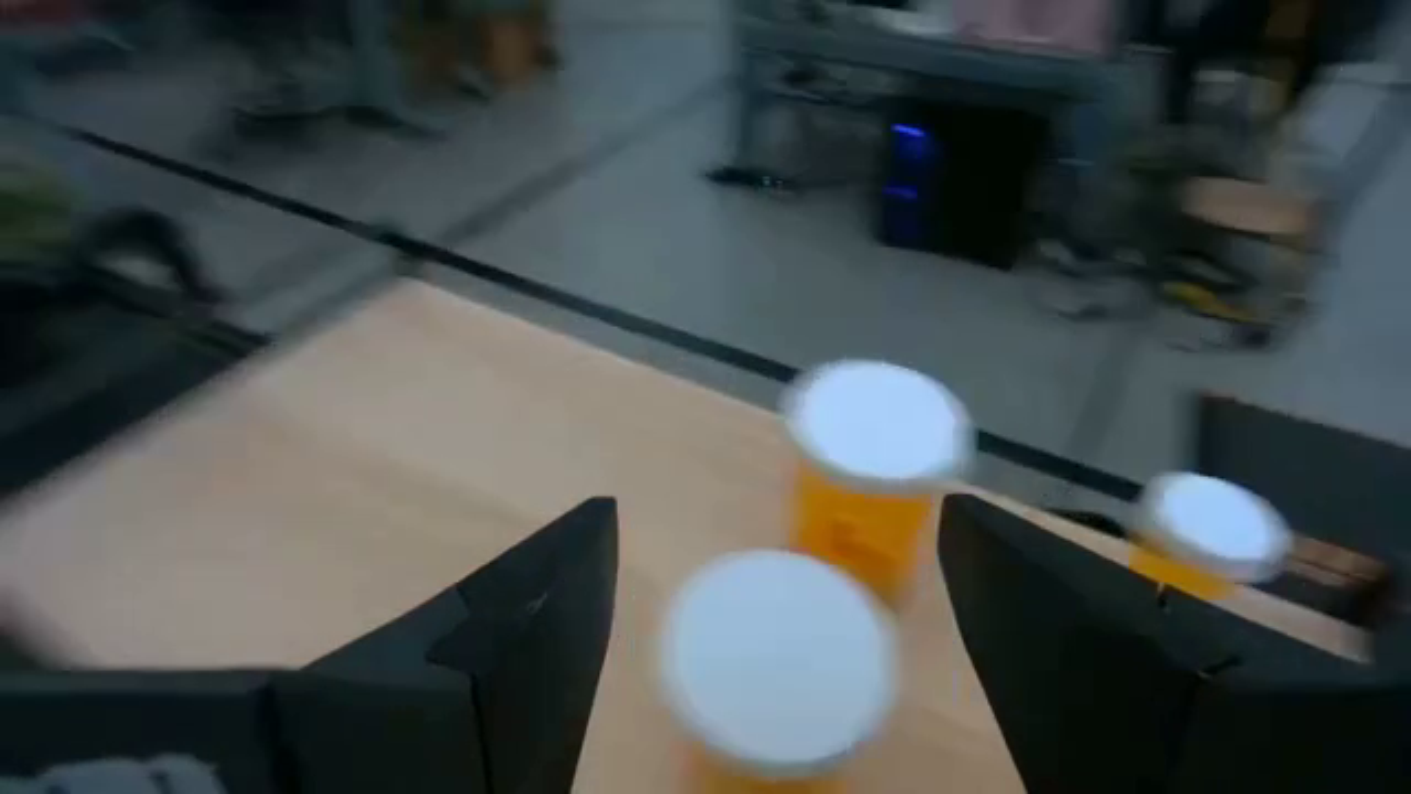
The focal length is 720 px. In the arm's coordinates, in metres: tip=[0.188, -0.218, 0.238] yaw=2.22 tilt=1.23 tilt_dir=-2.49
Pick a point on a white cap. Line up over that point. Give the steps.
White cap: pixel (777, 636)
Going straight down, the gripper lands at: (766, 650)
Offset right in the image ≈ 0.002 m
Offset up in the image ≈ 0.003 m
Image right, in the arm's axes = (cos(yaw), sin(yaw)) = (cos(2.22), sin(2.22)) = (-0.605, 0.797)
Image up, in the arm's axes = (-sin(yaw), cos(yaw)) = (-0.797, -0.605)
Move = offset right × image right + offset up × image up = 0.002 × (-0.605, 0.797) + 0.003 × (-0.797, -0.605) = (-0.004, 0.000) m
Goal = tip + move = (0.188, -0.218) + (-0.004, 0.000) = (0.184, -0.218) m
Distance to move = √((-0.004)² + 0.000²) = 0.004 m
Already lined up (within 0.02 m)? 0.004 < 0.02, so yes
